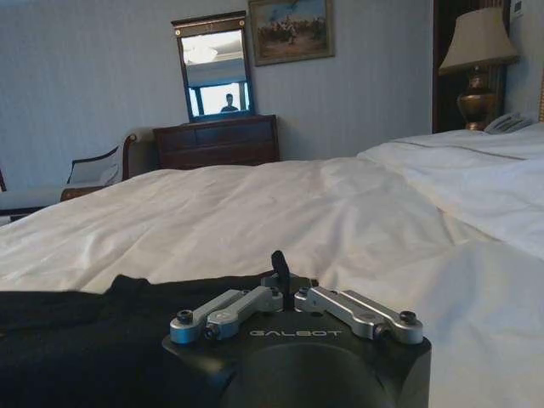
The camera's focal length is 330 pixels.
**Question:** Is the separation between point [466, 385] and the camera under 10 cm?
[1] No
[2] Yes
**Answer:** 1

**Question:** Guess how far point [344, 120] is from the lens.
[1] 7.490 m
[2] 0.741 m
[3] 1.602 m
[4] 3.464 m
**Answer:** 4

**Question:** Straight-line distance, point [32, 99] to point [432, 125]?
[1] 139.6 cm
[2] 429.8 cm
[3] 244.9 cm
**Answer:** 2

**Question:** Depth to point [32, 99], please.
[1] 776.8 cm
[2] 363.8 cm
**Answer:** 2

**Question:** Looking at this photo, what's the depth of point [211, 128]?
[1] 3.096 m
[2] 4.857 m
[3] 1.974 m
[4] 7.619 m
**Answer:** 1

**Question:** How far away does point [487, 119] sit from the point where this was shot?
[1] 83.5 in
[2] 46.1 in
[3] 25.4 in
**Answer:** 1

